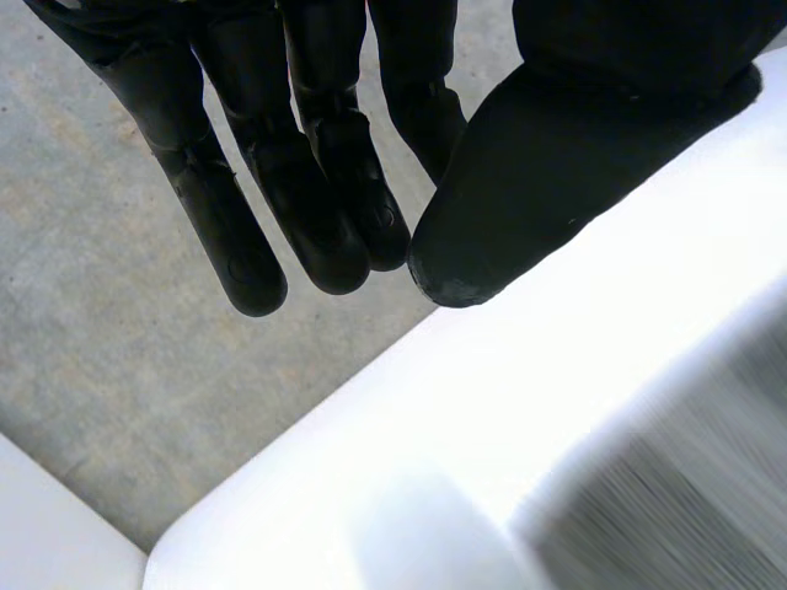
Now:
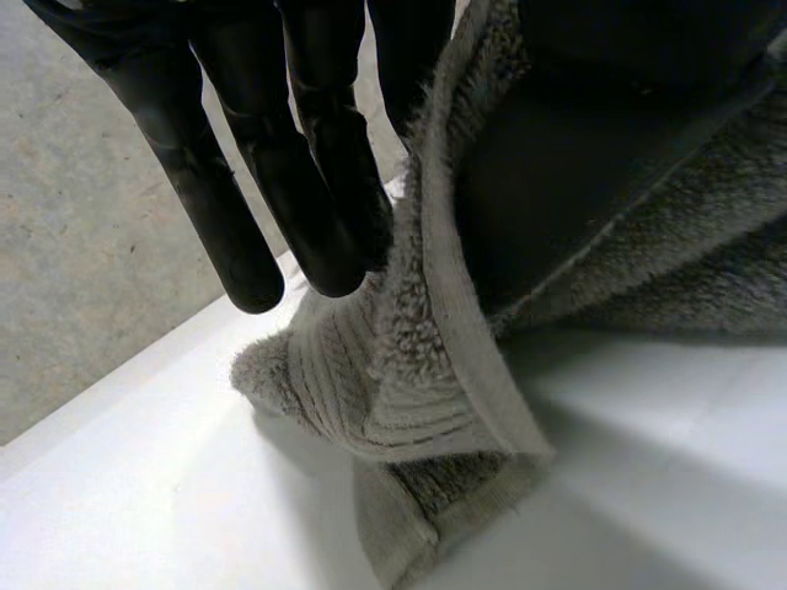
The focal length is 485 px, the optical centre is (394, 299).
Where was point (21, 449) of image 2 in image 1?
[252, 484]
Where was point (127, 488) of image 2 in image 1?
[400, 546]
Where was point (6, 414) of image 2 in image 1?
[230, 452]
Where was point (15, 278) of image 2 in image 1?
[235, 347]
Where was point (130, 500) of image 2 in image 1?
[411, 558]
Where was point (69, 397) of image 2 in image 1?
[272, 438]
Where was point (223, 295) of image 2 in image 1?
[386, 350]
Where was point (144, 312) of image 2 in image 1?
[326, 368]
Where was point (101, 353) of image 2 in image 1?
[295, 402]
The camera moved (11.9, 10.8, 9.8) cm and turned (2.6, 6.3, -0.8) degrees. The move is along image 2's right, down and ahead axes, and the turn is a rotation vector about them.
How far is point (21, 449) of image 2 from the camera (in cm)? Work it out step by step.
Same point in image 1: (252, 484)
Lens distortion: small
With the camera's turn undone = (252, 484) rotated by (-2.6, -6.3, 0.8) degrees = (186, 515)
Shift in x = 186 - 21 = 165 px
Pixels from centre = 186 - 394 = -208 px
Depth = (focal length × move right - pixels from centre × move ahead) / shift = (485 × 11.9 - (-208) × 9.8) / 165 = (5771.5 - (-2038.4)) / 165 = 7809.9 / 165 = 47.3 cm
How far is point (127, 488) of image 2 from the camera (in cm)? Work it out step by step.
Same point in image 1: (400, 546)
Lens distortion: small
With the camera's turn undone = (400, 546) rotated by (-2.6, -6.3, 0.8) degrees = (342, 575)
Shift in x = 342 - 127 = 215 px
Pixels from centre = 342 - 394 = -52 px
Depth = (focal length × move right - pixels from centre × move ahead) / shift = (485 × 11.9 - (-52) × 9.8) / 215 = (5771.5 - (-509.6)) / 215 = 6281.1 / 215 = 29.2 cm
